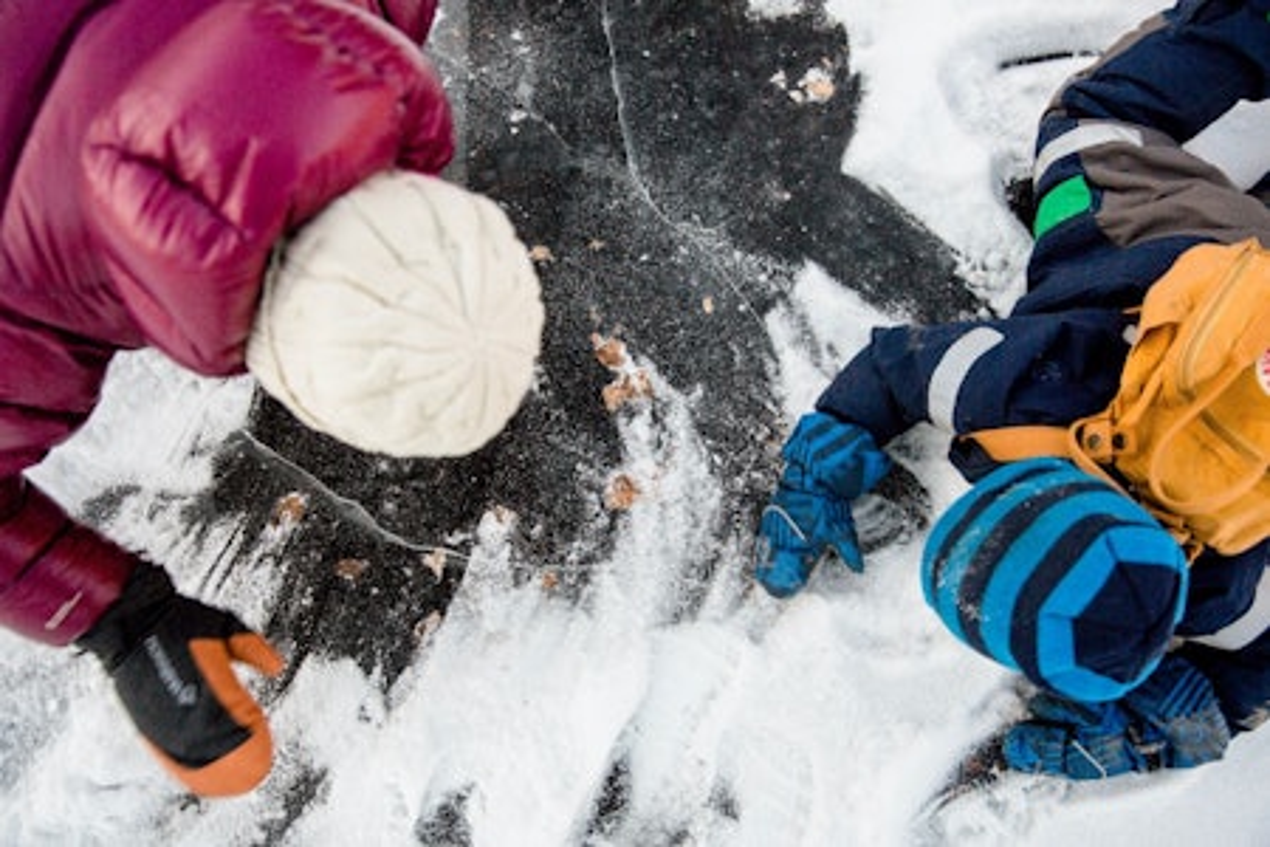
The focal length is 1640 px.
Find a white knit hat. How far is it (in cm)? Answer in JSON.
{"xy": [402, 320], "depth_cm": 106.2}
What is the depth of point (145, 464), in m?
1.64
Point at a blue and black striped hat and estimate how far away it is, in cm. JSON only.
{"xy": [1056, 577], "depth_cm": 129.7}
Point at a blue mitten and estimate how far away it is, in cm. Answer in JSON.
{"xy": [1124, 729], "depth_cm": 155.8}
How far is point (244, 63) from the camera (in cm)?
106.9
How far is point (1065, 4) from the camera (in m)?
1.83
